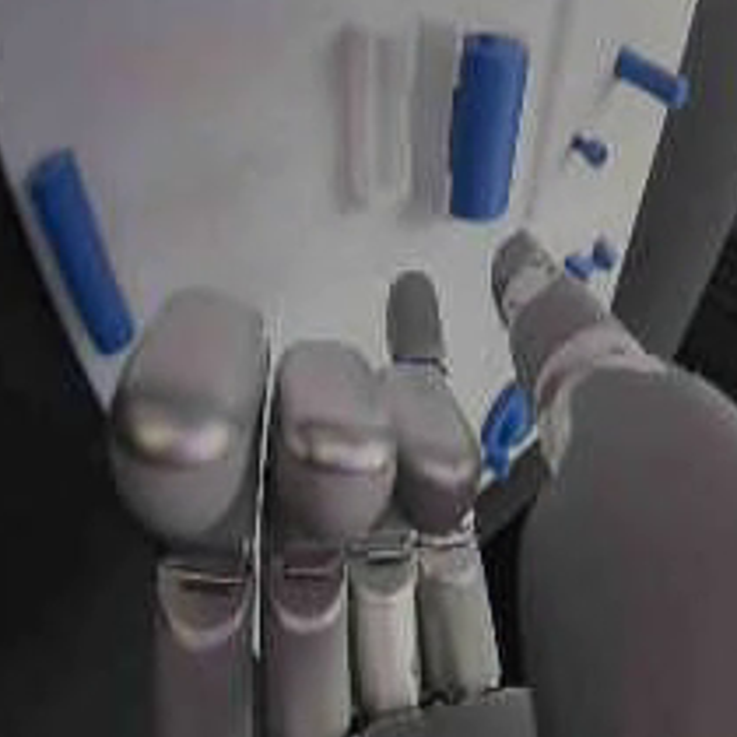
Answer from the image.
Between the cylinder at (482,124) and the surface at (654,282), the one closer to the camera is the cylinder at (482,124).
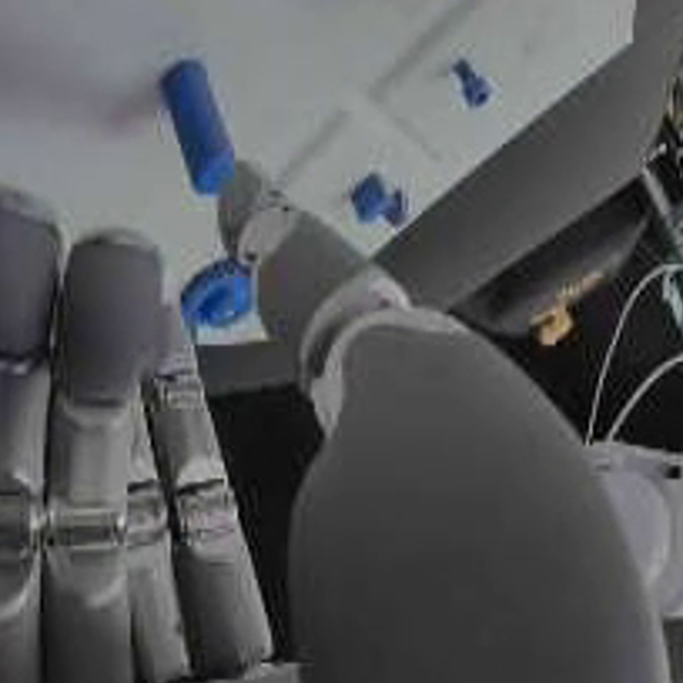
Between the surface at (453,1) and the short blue peg at (195,125), the one closer to the camera is the short blue peg at (195,125).
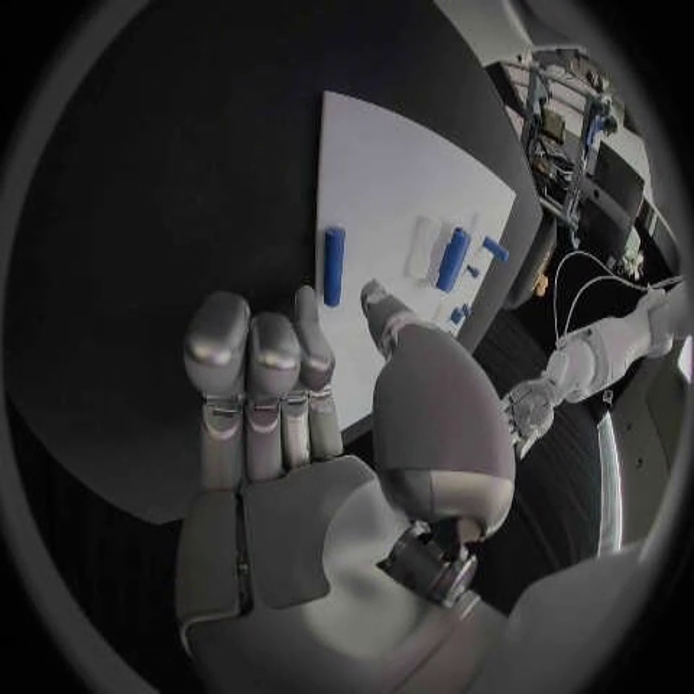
Between the rod at (333,263) and the surface at (313,142), the one closer to the camera is the surface at (313,142).
